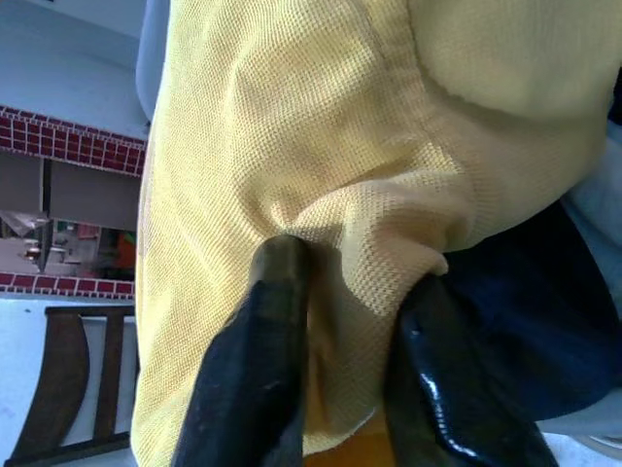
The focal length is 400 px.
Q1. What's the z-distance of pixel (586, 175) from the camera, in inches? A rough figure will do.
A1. 5in

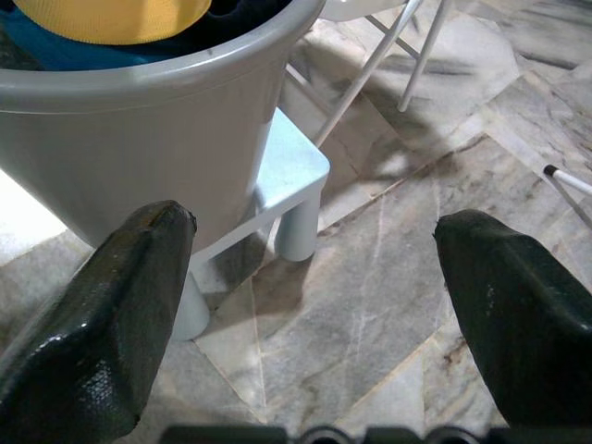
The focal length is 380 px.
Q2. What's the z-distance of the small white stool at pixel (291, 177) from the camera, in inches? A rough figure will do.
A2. 21in

